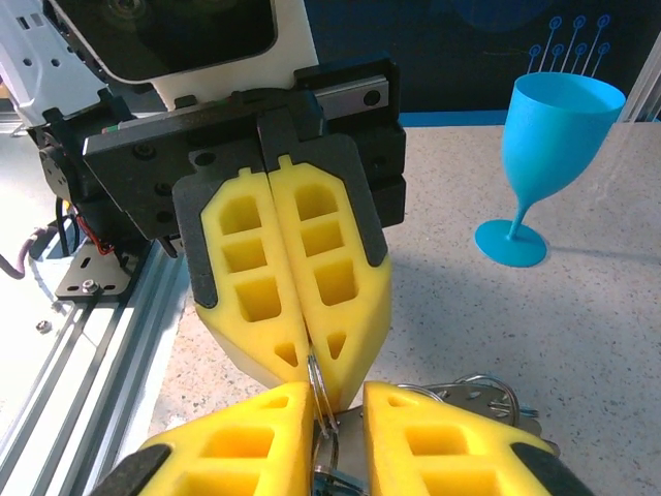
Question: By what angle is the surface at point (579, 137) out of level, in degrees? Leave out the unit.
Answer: 84

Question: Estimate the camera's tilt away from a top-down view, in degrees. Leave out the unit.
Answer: 47

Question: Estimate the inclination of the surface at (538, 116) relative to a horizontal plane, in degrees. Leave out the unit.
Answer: 82

